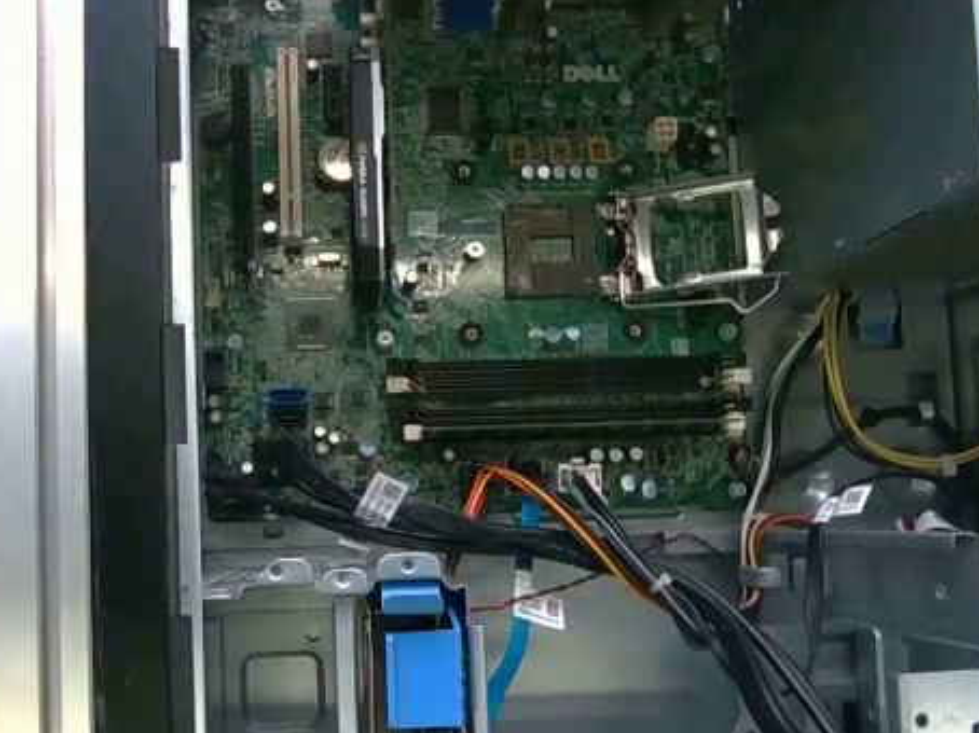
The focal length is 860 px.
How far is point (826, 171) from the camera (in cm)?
33.0
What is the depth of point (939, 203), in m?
0.272
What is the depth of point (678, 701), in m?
0.396
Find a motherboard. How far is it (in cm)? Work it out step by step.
Pixel: (415, 164)
Edges: (471, 11), (471, 475)
Span in pixels = 475 − 11 = 464 px
Actual span ≈ 21.3 cm
Depth = focal length × actual span / span in pixels = 860 × 21.3 / 464 = 39.5 cm
